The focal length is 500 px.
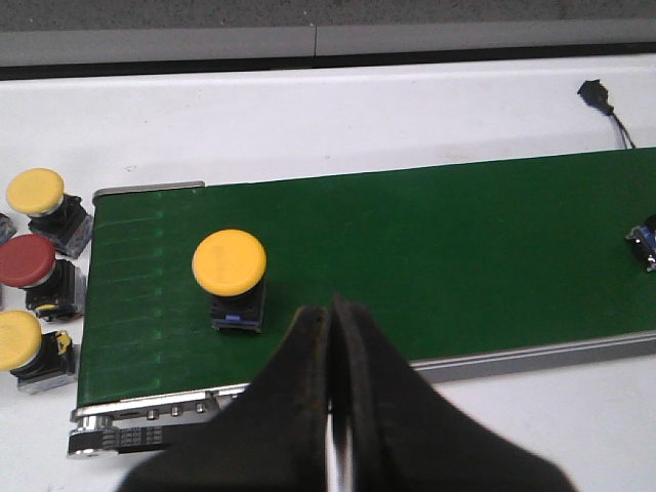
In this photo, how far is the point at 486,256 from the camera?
36.2cm

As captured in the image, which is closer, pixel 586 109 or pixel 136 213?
pixel 136 213

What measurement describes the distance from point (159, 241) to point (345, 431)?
0.289 m

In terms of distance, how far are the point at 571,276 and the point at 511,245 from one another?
4.4 centimetres

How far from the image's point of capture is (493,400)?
38.3 centimetres

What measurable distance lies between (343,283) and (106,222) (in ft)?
0.563

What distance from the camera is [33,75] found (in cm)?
51.1

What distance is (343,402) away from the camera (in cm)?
9.5

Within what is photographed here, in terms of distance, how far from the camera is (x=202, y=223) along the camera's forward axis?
14.26 inches

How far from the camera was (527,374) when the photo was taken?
15.53 inches

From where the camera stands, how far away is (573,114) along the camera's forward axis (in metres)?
0.530

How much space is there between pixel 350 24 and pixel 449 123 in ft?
0.459

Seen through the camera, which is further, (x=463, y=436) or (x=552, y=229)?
(x=552, y=229)

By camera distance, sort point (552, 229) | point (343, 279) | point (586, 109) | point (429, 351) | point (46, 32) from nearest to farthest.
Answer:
point (429, 351) → point (343, 279) → point (552, 229) → point (46, 32) → point (586, 109)

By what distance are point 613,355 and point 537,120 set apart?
24.4 centimetres

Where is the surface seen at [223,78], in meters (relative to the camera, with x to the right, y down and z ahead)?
(-0.109, -0.152, 0.525)

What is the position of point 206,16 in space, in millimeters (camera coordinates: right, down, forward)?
(-113, -193, 471)

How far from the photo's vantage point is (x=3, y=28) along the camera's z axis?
0.458m

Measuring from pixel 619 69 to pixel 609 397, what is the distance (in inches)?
14.57

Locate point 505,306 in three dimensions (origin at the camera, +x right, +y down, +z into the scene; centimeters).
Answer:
(12.0, 5.5, 34.4)

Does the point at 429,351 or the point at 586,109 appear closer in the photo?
the point at 429,351

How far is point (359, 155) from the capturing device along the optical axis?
1.603 ft

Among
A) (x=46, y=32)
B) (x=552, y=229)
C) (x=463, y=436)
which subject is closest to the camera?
(x=463, y=436)
